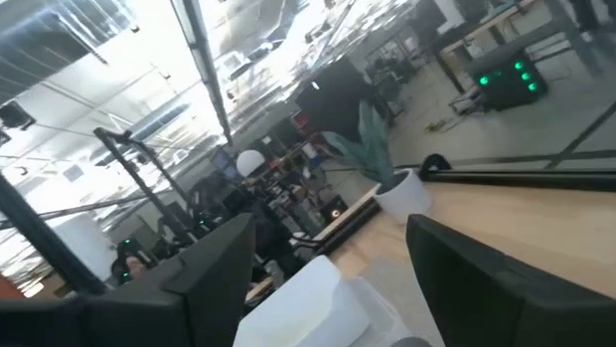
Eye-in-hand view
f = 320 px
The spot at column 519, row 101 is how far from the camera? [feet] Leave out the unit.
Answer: 10.2
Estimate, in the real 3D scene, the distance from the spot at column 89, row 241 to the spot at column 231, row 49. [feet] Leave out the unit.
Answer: 9.3
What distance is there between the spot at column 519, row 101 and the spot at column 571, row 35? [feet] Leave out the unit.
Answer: 2.1
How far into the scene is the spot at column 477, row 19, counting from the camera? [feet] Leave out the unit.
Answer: 10.8
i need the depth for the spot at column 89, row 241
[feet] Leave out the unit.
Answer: 12.1
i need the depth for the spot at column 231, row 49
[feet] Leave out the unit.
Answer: 13.3
